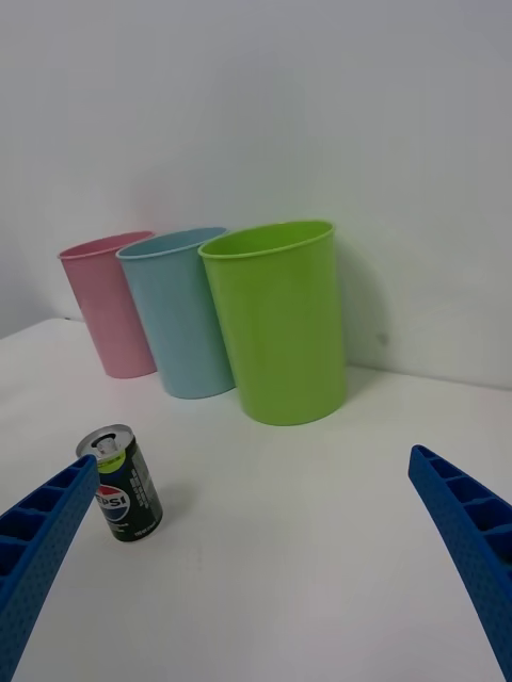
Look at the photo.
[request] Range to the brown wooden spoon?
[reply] Not in frame
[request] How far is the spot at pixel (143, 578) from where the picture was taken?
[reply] 36.3 centimetres
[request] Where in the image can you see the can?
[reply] (122, 485)
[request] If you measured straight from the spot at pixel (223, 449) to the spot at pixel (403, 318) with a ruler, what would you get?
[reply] 28.6 centimetres
